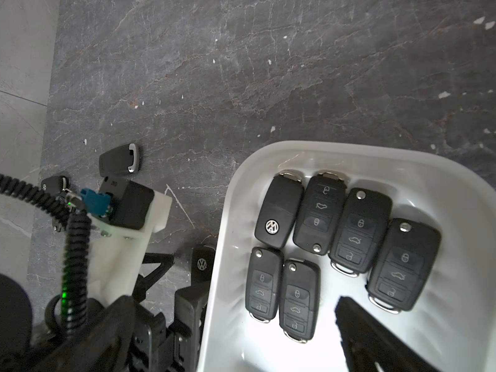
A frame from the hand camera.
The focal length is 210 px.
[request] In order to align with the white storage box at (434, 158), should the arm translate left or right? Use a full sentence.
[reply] The lateral correction needed for the white storage box at (434, 158) is to the right.
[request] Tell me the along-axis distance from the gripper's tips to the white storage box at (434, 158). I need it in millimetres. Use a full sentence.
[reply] Along the tool axis, the white storage box at (434, 158) sits beyond the tool tip by 48 millimetres.
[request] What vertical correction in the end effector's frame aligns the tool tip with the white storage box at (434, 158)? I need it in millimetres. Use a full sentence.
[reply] In gripper coordinates, the vertical correction needed to align with the white storage box at (434, 158) is 49 millimetres up.
